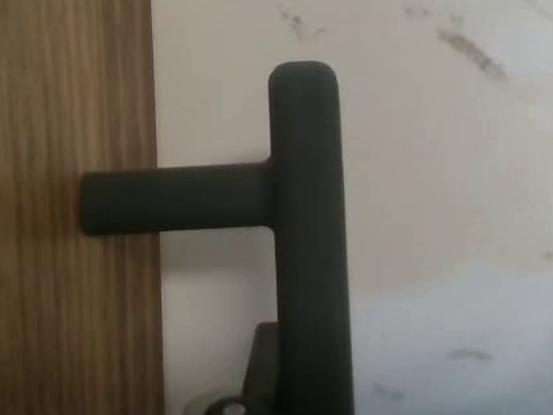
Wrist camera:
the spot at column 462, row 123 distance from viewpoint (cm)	22.8
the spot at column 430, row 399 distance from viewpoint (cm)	22.4
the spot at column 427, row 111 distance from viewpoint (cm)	22.9
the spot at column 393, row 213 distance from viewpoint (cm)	22.9
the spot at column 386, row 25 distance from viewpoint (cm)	23.3
